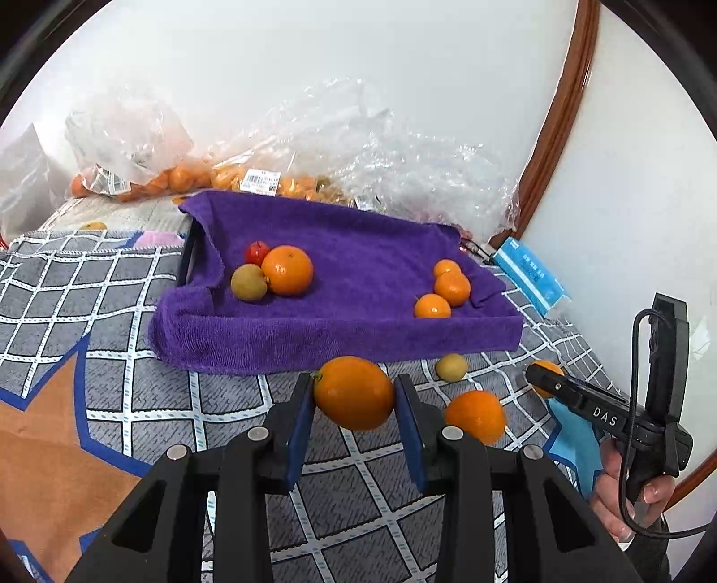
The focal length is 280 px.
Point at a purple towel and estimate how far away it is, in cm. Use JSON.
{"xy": [341, 332], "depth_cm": 16.2}
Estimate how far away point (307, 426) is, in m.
0.094
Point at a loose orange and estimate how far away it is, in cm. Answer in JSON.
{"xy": [476, 416], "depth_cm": 14.3}
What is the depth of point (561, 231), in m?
0.535
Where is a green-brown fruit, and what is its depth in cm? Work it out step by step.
Pixel: (249, 281)
Edge pixels: (231, 292), (264, 276)
Size in pixels = √((264 - 231)² + (292 - 276)²) = 37 px
Physical size ≈ 2.6 cm
Depth = focal length × physical size / size in pixels = 280 × 2.6 / 37 = 19.7 cm
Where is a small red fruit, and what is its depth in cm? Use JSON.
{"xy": [256, 252], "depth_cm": 21.7}
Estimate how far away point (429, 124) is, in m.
0.446
